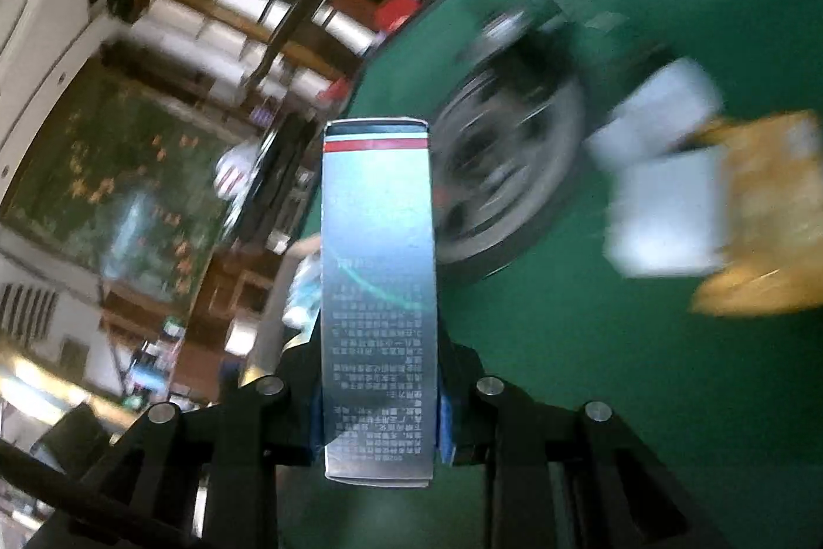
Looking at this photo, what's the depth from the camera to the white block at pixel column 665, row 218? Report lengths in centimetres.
10.6cm
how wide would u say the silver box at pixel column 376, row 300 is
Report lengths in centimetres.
2.9cm
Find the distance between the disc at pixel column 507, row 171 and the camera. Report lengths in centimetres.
22.7cm
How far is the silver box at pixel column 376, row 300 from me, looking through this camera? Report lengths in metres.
0.088m
